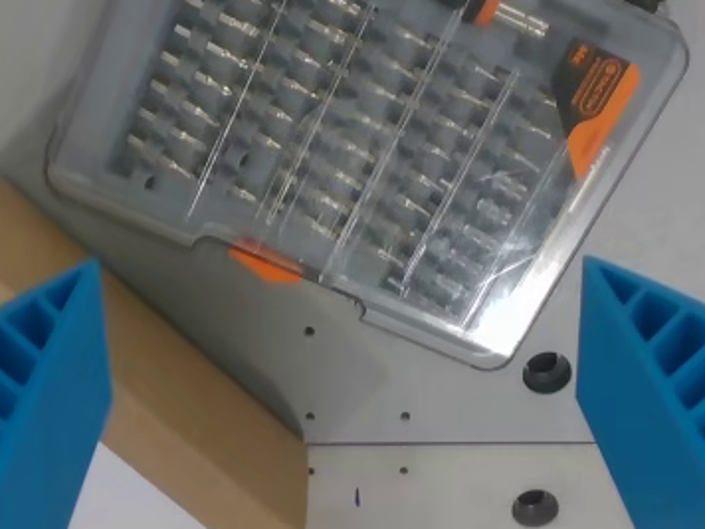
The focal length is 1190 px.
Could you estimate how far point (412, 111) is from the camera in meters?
0.38

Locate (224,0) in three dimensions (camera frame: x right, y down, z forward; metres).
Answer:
(-0.039, -0.081, 0.371)

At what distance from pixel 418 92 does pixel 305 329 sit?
0.10 metres

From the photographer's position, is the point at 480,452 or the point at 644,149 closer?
the point at 644,149

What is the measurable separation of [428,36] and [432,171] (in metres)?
0.04

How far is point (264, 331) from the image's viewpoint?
437 millimetres

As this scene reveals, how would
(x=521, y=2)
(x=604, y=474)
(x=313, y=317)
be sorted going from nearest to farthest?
(x=521, y=2) → (x=313, y=317) → (x=604, y=474)

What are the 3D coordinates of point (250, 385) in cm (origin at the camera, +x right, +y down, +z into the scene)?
(-3.8, 4.5, 44.6)

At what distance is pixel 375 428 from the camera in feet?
1.49

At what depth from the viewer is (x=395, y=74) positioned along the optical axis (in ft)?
1.24

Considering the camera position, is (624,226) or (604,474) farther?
(604,474)

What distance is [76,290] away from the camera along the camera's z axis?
140mm

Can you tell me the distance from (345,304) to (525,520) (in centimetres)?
11.9

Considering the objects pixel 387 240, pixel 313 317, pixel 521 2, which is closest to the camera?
pixel 521 2

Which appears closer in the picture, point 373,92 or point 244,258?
point 373,92

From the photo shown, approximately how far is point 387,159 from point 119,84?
8.9cm

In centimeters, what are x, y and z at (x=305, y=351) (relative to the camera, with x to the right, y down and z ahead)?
(-1.7, 3.2, 44.0)

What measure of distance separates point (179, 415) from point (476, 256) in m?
0.11

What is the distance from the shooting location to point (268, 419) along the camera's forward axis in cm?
44.1

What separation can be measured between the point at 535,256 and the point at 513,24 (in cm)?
7.7

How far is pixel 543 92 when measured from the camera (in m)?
0.38

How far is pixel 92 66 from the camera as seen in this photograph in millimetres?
383

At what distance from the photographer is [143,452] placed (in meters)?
0.38
